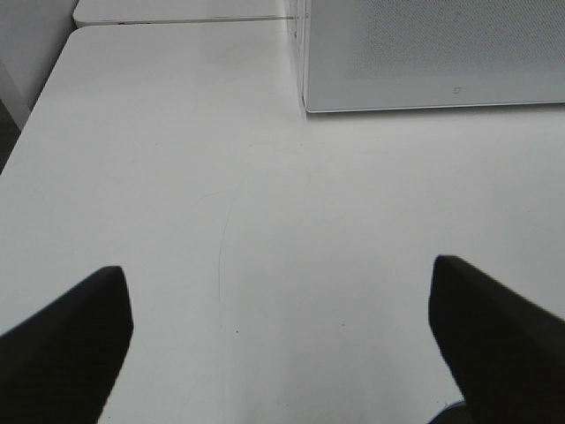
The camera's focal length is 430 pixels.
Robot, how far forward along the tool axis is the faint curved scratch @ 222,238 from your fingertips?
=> 11.1 in
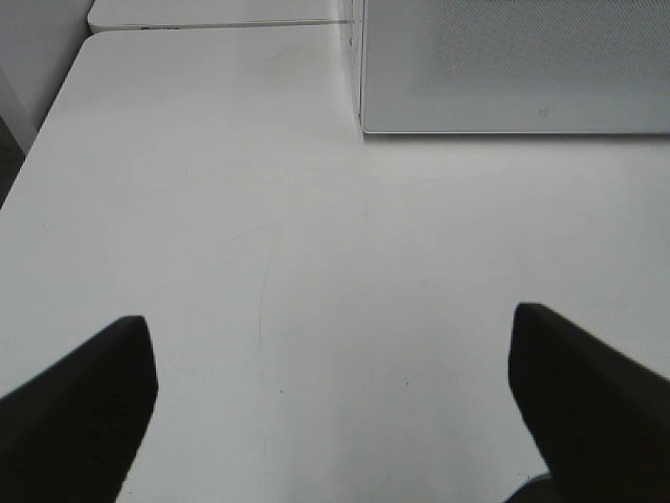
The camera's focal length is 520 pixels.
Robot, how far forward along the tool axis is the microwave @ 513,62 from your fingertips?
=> 15.0 in
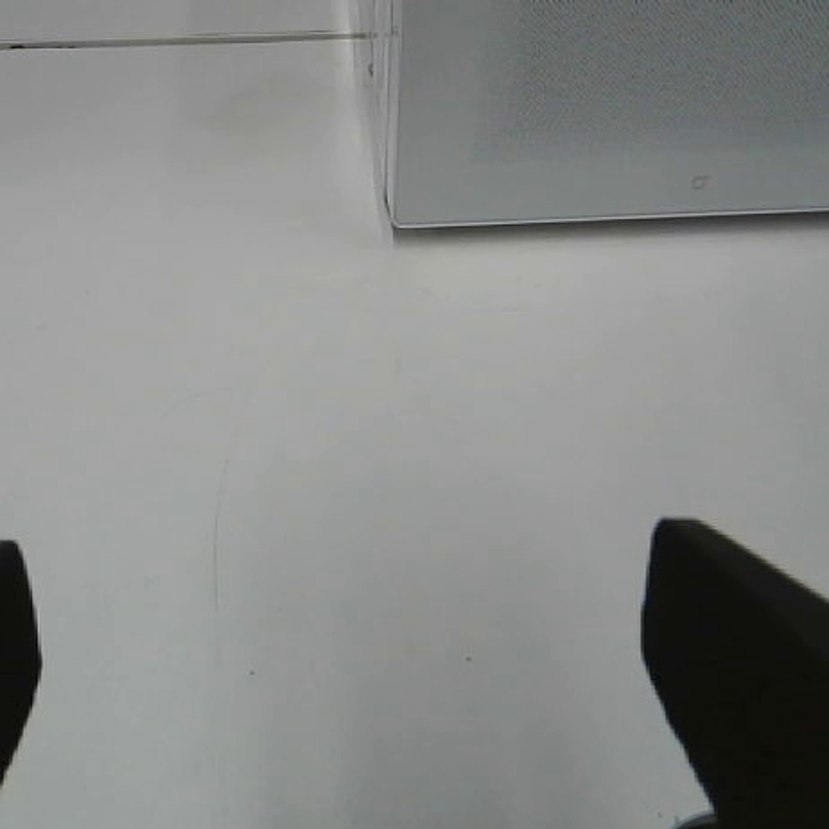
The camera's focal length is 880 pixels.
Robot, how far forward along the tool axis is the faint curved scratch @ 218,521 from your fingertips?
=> 10.4 in
